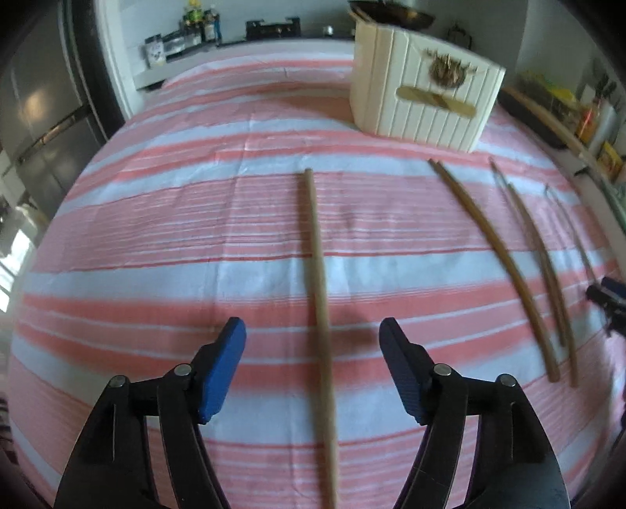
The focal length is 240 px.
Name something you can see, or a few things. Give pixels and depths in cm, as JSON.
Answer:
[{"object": "pink-and-white striped cloth", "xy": [156, 243], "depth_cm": 15.4}]

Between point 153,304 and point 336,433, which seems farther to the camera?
point 153,304

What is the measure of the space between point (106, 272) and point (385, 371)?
20.7 cm

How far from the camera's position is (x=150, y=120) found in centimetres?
28.5

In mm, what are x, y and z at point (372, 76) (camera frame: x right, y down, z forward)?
(60, -178, 181)

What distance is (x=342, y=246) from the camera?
0.508ft

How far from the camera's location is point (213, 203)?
0.176 m

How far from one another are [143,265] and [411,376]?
17.5 cm

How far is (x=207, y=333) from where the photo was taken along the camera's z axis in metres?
0.122

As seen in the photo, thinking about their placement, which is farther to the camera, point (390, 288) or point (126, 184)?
point (126, 184)

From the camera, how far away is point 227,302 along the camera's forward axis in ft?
0.435

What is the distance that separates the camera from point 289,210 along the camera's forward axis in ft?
0.561

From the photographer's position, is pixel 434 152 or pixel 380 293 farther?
pixel 434 152

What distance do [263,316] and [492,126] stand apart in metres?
0.484

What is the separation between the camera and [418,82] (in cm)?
17.0

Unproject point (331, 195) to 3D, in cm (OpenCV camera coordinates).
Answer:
(1.5, -4.8, 17.9)

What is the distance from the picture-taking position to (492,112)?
0.353 m

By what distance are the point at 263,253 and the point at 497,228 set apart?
0.199 metres
